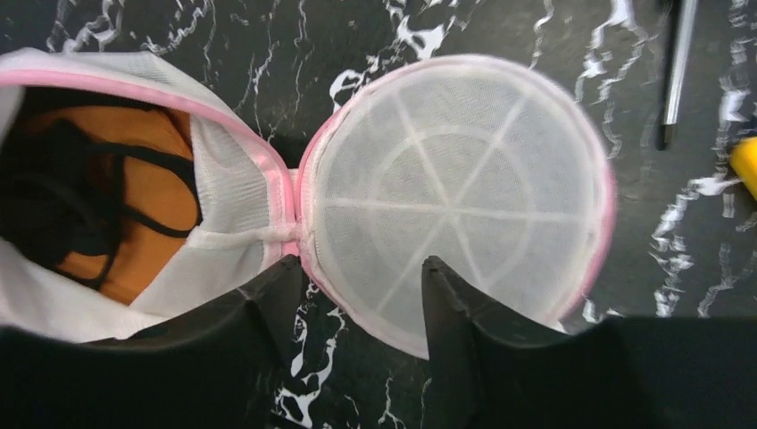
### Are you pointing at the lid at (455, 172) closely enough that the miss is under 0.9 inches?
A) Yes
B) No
B

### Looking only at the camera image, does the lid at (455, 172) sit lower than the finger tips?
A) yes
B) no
B

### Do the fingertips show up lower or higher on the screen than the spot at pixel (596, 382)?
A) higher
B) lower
A

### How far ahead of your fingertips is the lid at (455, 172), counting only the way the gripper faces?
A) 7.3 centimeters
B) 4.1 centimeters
A

